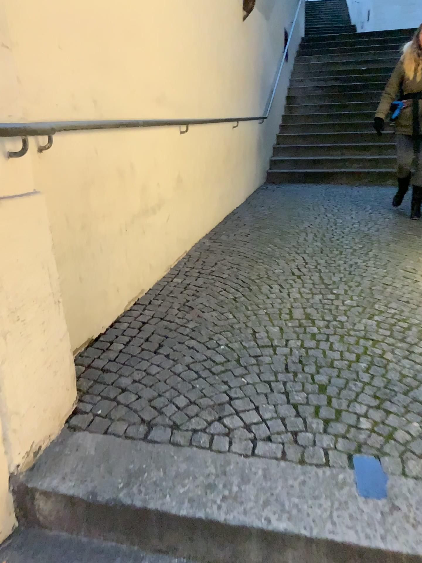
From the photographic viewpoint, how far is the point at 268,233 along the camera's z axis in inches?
148

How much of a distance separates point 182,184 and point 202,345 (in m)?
1.49

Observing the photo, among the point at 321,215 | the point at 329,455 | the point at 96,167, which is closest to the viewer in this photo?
the point at 329,455

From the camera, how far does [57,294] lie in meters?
1.47

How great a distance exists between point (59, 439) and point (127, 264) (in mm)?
1033

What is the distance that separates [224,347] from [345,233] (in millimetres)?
2161

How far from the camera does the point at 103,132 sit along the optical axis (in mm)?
2037

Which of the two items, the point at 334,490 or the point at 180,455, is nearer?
the point at 334,490

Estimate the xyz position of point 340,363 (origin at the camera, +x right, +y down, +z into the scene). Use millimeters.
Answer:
(508, 340, 1822)

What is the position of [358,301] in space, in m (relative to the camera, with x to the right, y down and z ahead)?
(0.76, 0.13, 2.41)

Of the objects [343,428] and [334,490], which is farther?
[343,428]

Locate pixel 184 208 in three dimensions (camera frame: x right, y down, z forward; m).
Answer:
(-0.17, -0.46, 3.21)

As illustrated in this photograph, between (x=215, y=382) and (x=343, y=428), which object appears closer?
(x=343, y=428)

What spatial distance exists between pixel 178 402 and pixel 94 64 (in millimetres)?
1370

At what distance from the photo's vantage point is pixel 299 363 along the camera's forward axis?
1827 millimetres

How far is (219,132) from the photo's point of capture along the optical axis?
4164 mm

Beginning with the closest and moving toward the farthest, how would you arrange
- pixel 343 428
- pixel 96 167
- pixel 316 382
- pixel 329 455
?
pixel 329 455 → pixel 343 428 → pixel 316 382 → pixel 96 167

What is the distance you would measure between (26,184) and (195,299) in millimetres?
1251

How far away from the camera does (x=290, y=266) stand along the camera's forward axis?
117 inches

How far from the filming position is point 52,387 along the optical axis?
1434 mm

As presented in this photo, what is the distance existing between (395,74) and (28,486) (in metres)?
4.26

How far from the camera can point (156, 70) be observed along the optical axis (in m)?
2.54

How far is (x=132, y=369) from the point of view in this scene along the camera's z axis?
1783 mm
